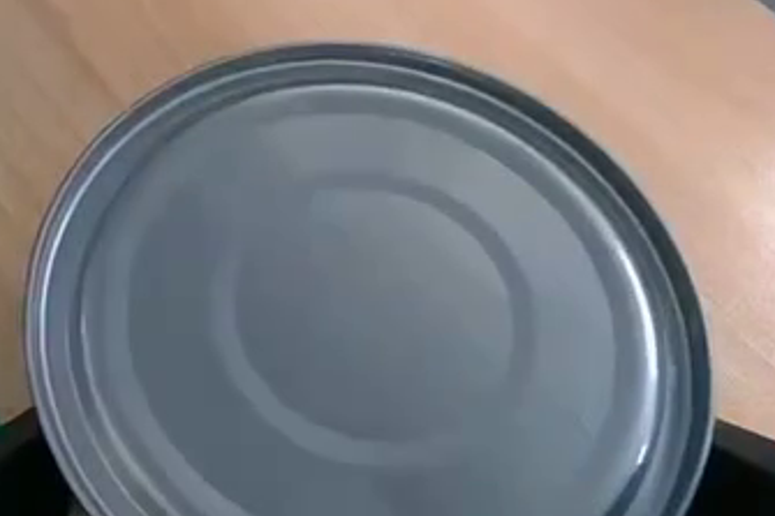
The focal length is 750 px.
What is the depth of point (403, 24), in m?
0.160
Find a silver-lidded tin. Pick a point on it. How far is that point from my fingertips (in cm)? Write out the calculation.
Where the fingertips would meet: at (366, 437), depth ≈ 10.9 cm
Silver-lidded tin: at (366, 350), depth ≈ 8.8 cm
Ahead = object depth − fingertip depth = 8.8 − 10.9 = -2.1 cm
Right of the fingertips ≈ -0.2 cm
Down from the fingertips ≈ -1.4 cm
Straight-line distance = √(ahead² + right² + down²) = √((-2.1)² + (-0.2)² + (-1.4)²) = 2.5 cm
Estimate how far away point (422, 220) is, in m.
0.092
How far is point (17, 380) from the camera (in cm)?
11.6
